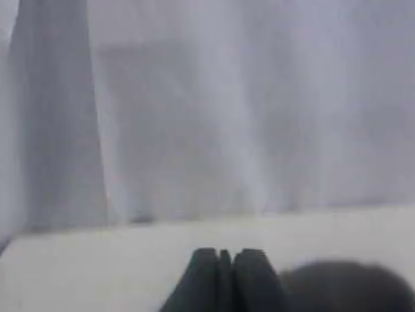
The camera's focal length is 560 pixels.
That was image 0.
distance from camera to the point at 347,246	62.1 centimeters
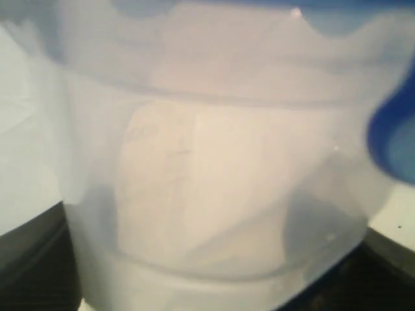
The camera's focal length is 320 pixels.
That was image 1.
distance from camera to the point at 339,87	31.1 centimeters
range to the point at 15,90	52.4 centimeters
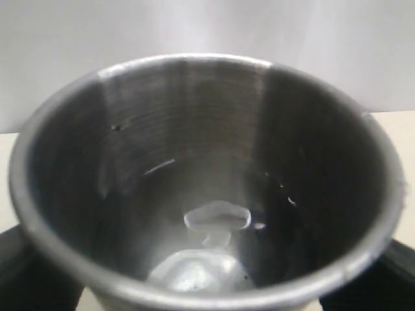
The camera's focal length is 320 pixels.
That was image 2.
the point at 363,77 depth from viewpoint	30.6 centimeters
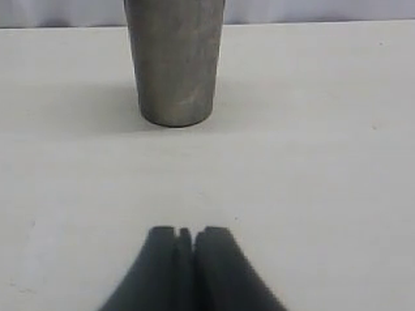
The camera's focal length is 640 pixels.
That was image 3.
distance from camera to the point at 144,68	49.6 centimeters
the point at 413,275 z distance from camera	38.4 centimeters
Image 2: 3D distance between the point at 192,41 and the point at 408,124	22.8 centimeters
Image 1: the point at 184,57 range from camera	31.4 centimeters
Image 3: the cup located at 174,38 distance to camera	46.8 centimeters
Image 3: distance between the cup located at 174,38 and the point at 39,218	16.0 centimeters
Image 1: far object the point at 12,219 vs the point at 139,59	the point at 12,219
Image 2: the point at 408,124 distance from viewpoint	31.7 centimeters
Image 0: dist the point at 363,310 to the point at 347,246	26.7 centimeters
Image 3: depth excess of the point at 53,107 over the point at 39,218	12.0 centimeters
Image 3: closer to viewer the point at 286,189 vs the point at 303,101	the point at 286,189
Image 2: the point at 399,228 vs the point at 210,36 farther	the point at 210,36
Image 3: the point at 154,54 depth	48.0 centimeters
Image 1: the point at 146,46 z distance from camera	31.2 centimeters
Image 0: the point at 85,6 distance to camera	64.8 centimeters
